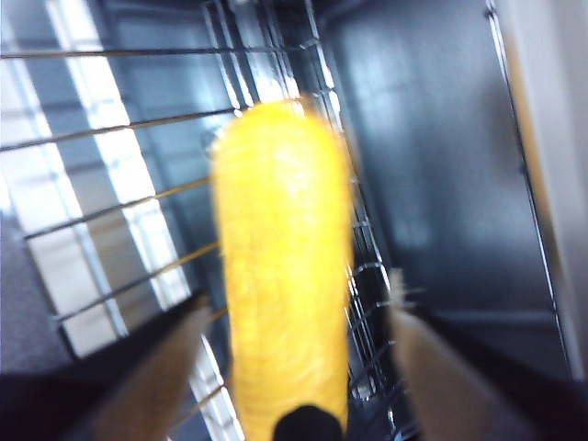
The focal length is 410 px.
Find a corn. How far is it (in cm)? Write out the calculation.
Position in the image: (286, 277)
Opposite edges: (274, 101), (302, 404)
Size in the image = sqrt((302 - 274)**2 + (404 - 101)**2) = 304 px
Real size ~ 9.8 cm
Depth = focal length * real size / size in the image = 410 * 9.8 / 304 = 13.2 cm
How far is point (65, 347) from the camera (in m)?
0.176
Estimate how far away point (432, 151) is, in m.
0.268
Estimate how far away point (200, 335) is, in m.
0.117
